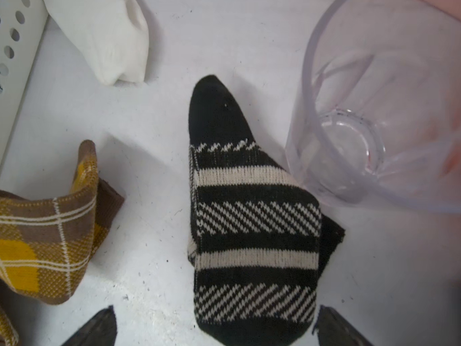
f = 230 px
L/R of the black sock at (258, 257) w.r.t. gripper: Right.
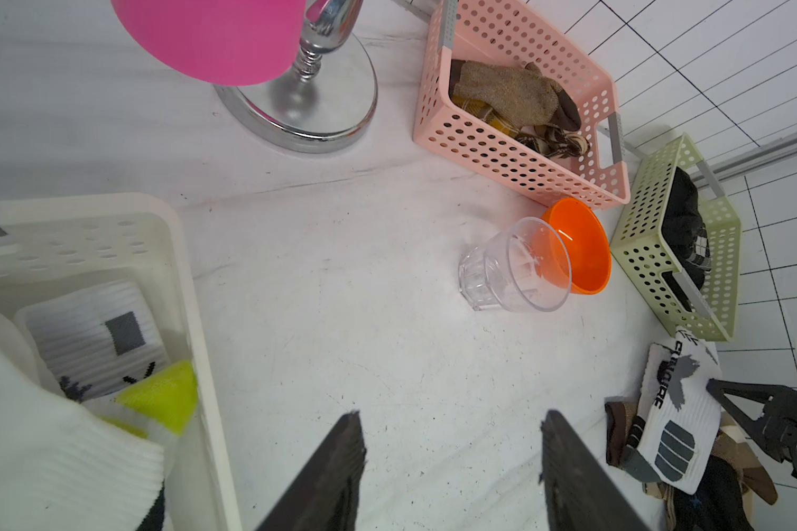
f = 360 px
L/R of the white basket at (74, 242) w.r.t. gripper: Left.
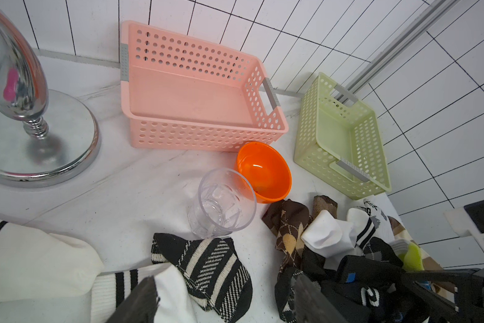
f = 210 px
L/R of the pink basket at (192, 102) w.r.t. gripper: Left.
